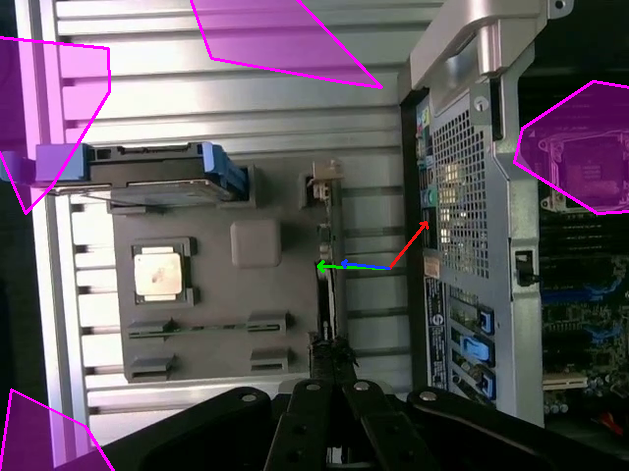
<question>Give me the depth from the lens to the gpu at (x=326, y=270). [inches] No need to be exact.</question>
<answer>12 inches</answer>
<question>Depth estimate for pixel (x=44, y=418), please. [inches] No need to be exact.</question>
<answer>48 inches</answer>
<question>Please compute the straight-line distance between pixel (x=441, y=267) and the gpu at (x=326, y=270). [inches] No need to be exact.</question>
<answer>4 inches</answer>
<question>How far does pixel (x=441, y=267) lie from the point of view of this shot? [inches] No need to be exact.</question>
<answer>13 inches</answer>
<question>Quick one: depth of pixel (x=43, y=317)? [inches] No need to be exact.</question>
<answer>15 inches</answer>
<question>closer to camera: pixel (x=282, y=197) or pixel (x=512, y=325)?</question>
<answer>Pixel (x=512, y=325)</answer>
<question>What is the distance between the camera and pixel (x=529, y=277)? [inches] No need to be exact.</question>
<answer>8 inches</answer>
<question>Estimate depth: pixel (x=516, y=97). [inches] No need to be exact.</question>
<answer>9 inches</answer>
